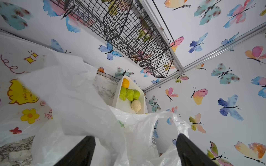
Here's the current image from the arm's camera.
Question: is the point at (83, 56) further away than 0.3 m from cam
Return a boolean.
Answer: true

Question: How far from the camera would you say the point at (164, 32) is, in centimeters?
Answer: 45.5 cm

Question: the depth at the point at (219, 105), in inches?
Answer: 24.0 in

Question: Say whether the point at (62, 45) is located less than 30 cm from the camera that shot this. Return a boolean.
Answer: false

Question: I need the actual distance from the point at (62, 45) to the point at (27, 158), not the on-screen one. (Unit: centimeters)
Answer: 38.9 cm

